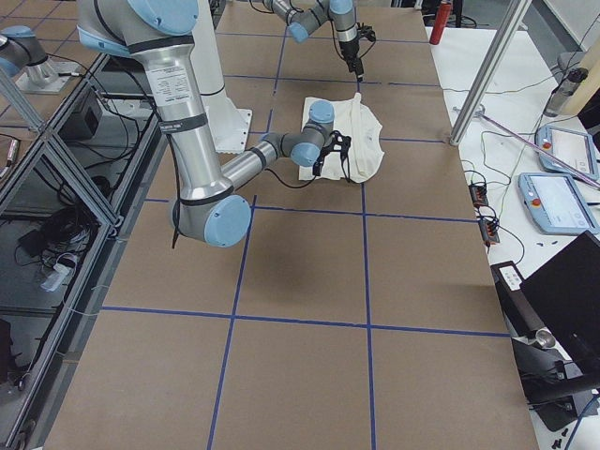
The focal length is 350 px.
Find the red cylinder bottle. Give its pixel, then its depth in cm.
(443, 14), 196.2 cm
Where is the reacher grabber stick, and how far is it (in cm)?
(481, 112), 169.2 cm
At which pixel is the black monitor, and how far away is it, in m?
(561, 301), 0.883 m
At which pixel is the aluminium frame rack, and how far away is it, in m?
(89, 143), 2.452 m
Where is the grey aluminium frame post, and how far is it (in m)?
(485, 81), 1.185 m
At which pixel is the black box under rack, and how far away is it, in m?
(82, 124), 2.414 m
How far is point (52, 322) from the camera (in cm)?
172.1
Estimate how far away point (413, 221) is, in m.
1.219
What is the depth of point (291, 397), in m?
0.895
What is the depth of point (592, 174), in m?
1.439
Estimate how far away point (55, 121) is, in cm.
160.3
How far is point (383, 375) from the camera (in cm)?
93.0
